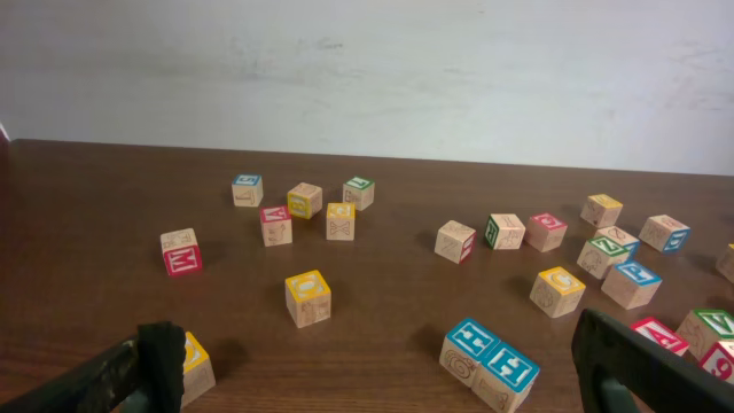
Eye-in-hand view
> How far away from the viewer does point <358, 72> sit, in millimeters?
564
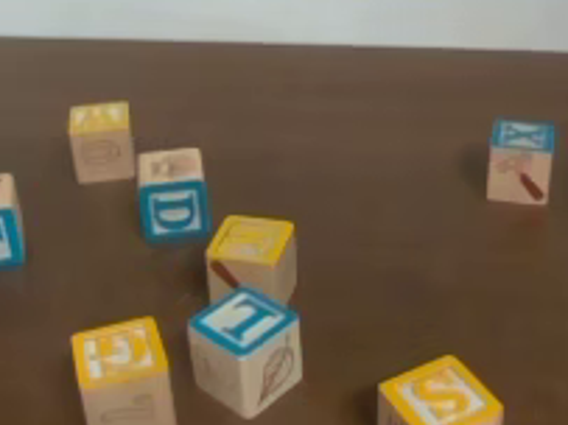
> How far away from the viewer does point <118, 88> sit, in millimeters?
592
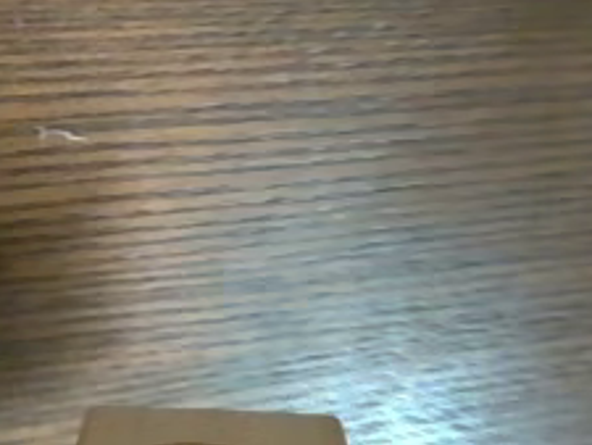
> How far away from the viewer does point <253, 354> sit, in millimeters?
134
